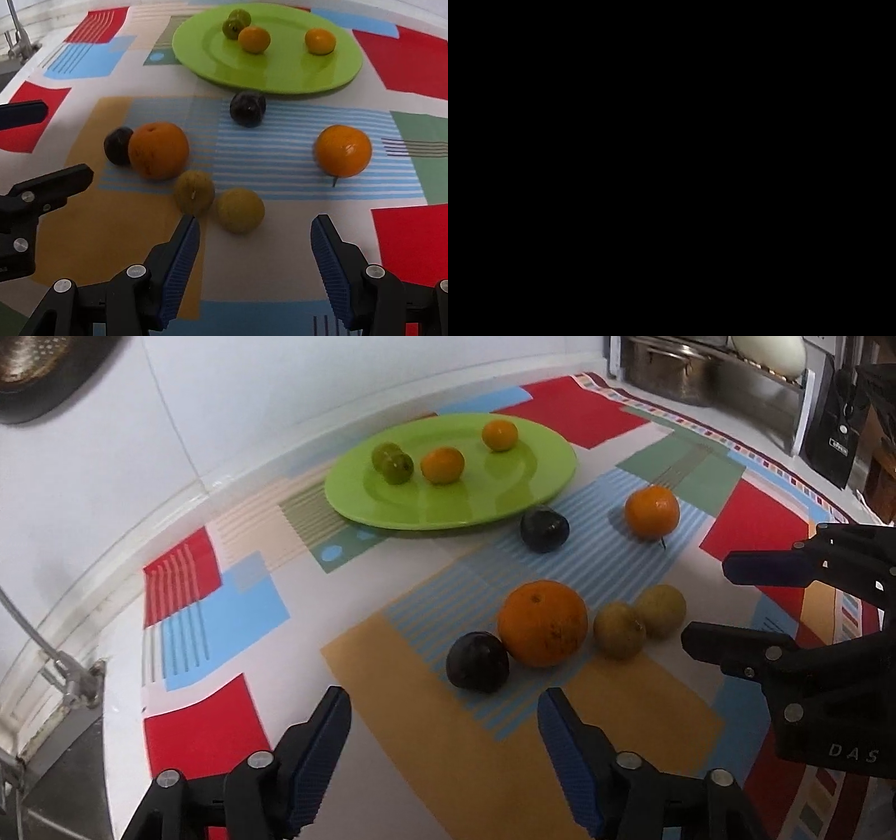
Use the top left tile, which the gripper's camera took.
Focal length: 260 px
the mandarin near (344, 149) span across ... 0.041 m
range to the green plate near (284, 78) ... 0.250 m
